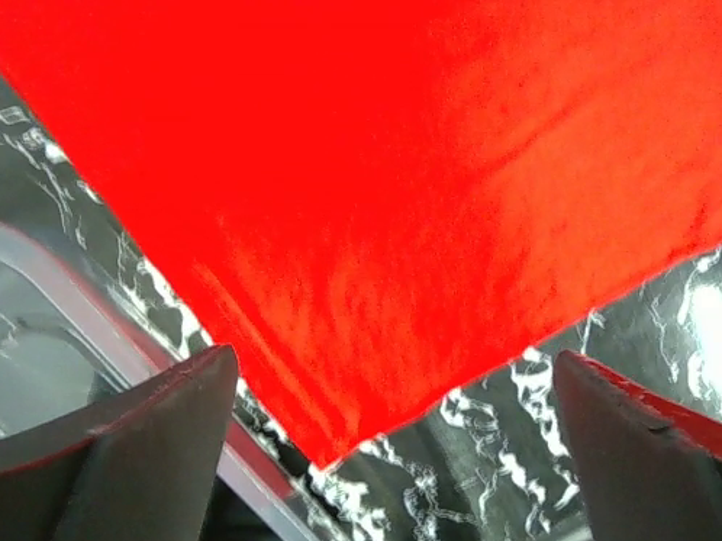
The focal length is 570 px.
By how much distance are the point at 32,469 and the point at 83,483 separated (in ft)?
0.035

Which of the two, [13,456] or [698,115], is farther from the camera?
[698,115]

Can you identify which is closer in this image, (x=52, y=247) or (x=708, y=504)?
(x=708, y=504)

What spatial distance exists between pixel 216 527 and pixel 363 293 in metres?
0.136

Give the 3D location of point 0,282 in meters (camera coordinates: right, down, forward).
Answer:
(-0.173, 0.006, 0.282)

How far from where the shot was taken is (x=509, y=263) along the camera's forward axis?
1.033 ft

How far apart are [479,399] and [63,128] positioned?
0.872 feet

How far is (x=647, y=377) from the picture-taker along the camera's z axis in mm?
360

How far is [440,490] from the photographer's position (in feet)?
1.214

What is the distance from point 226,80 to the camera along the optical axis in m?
0.262

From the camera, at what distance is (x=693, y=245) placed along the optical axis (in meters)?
0.325

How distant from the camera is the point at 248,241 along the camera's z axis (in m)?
0.290

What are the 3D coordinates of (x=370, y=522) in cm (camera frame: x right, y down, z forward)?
(0.6, 16.9, 37.2)

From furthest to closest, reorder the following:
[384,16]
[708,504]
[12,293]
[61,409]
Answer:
1. [61,409]
2. [12,293]
3. [384,16]
4. [708,504]

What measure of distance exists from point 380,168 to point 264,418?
0.521 ft

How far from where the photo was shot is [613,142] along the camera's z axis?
29.7cm

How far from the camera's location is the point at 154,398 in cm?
10.6

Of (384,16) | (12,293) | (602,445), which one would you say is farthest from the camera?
(12,293)

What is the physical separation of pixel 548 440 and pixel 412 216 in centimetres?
18.7

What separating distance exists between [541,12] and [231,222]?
0.182 meters

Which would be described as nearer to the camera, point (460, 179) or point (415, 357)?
point (460, 179)

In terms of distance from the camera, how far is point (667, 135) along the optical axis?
29.9cm

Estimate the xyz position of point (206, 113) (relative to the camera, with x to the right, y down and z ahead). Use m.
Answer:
(-0.070, -0.072, 0.266)
